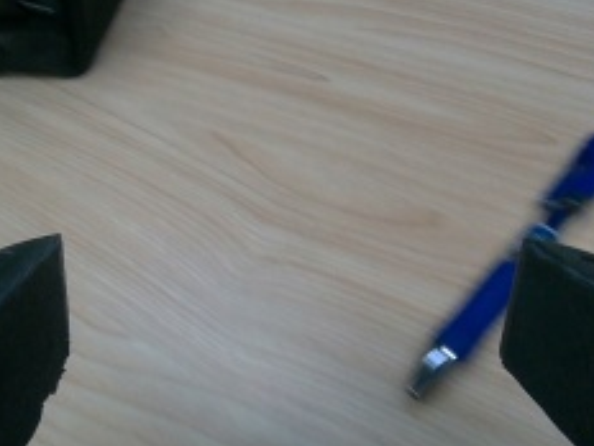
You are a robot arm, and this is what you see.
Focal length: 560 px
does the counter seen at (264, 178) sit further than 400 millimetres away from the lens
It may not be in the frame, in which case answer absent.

No

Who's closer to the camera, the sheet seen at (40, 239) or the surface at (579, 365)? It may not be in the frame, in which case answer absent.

absent

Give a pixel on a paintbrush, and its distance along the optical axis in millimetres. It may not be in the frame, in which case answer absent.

absent

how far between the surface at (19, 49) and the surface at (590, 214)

About 251 millimetres

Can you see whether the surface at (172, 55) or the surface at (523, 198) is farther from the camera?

The surface at (172, 55)

